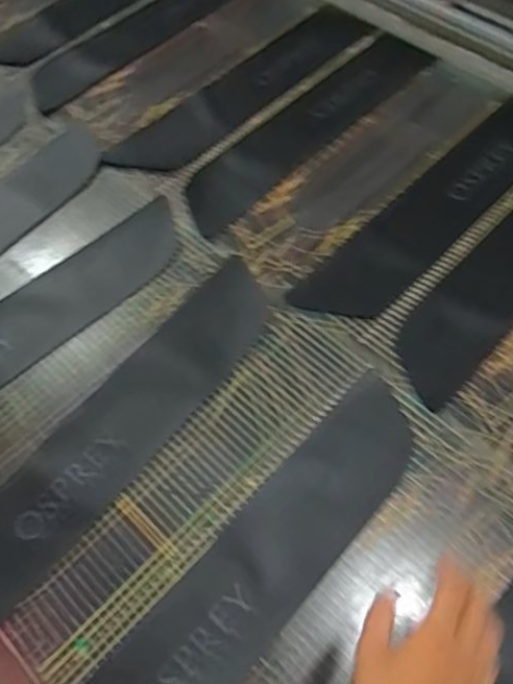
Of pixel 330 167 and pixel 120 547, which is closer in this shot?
pixel 120 547

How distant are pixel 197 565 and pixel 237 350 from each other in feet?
0.855

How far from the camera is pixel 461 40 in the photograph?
3.634 ft

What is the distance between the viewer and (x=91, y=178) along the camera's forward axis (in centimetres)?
95.4

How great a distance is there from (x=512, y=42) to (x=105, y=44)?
2.349 feet

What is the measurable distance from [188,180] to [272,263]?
0.675 ft

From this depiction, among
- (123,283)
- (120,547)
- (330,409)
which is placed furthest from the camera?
(123,283)

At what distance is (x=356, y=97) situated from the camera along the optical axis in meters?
1.048

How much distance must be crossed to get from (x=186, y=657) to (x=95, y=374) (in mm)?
341

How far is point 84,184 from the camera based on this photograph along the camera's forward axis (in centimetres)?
94.9

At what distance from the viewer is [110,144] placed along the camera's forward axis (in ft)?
3.301

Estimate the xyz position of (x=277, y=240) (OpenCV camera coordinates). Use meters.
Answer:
(0.030, -0.143, 0.883)

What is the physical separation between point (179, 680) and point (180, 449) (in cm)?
23.4

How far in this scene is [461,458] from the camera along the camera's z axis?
0.706m

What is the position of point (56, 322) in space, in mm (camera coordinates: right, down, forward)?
(-258, -25, 810)

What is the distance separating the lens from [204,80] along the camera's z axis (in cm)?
106.9

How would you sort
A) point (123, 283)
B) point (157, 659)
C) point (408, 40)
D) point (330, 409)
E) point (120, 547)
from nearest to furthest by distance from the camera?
point (157, 659)
point (120, 547)
point (330, 409)
point (123, 283)
point (408, 40)

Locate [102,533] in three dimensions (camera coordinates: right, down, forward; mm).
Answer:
(-165, 205, 670)

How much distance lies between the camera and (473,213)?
91.1 cm

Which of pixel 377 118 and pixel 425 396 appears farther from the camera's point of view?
pixel 377 118

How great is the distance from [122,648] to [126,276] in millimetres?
455

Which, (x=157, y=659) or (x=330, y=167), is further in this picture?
(x=330, y=167)

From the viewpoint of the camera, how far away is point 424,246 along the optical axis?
869 millimetres
